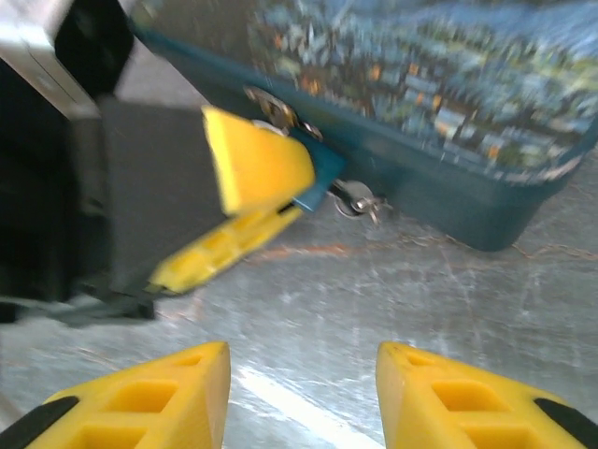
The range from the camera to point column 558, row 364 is 142 mm.
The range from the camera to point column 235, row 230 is 120 mm.
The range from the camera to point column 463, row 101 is 91 mm.
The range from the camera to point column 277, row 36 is 116 mm.
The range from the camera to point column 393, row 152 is 103 mm.
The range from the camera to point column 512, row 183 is 82 mm.
